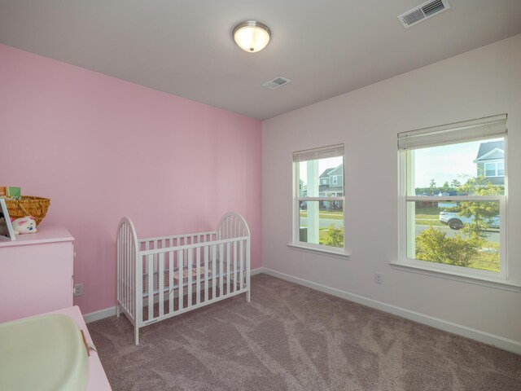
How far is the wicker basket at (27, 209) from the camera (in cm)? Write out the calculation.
Edge pixels: (4, 199), (49, 206)
Real size ≈ 27.8 cm
Size in pixels = √((49 − 4)² + (206 − 199)²) = 46 px
Focal length ≈ 260 px
Distance = focal length × real size / size in pixels = 260 × 27.8 / 46 = 157.1 cm
